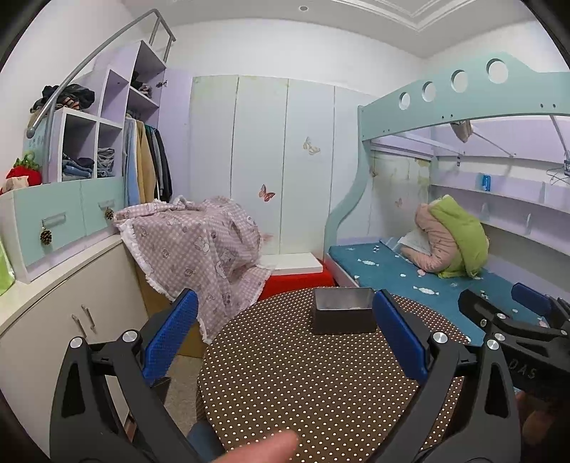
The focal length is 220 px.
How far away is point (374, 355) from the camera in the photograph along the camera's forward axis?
0.345m

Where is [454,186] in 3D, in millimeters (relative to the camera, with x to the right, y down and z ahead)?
(1551, -397, 1538)

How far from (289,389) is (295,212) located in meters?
1.507

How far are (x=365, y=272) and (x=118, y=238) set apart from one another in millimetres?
1440

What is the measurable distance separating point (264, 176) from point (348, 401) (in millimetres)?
1557

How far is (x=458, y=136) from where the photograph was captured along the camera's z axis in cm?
76.1

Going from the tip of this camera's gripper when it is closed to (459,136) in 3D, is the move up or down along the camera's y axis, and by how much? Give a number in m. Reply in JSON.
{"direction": "up", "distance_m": 0.498}

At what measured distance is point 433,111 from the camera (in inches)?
31.53

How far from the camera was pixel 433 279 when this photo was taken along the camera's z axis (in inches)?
46.41

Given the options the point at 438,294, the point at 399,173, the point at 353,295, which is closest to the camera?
the point at 353,295

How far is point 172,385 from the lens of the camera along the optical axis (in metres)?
0.837

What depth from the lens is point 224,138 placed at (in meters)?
1.507

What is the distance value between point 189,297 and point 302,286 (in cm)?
144.2

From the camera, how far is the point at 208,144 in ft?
4.907

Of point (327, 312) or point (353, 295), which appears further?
point (353, 295)

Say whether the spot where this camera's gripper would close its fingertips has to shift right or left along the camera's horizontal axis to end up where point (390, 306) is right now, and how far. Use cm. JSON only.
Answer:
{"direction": "right", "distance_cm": 5.1}

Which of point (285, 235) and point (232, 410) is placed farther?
point (285, 235)

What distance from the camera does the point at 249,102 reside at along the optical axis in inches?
57.79

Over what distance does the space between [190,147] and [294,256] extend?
117.9 centimetres

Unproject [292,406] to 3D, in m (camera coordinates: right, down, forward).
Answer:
(0.010, 0.264, 0.247)

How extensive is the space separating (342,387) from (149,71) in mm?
2061

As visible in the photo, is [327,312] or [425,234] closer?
[327,312]

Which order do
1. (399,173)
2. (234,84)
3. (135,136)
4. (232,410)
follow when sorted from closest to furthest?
(232,410), (135,136), (234,84), (399,173)

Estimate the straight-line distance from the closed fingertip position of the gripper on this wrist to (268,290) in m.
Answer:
1.375

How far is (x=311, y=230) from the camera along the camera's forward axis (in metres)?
1.788

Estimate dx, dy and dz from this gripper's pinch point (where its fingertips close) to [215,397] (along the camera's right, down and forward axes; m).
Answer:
(-0.107, 0.224, 0.119)

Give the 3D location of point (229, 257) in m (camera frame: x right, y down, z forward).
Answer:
(-0.294, 0.147, 1.122)
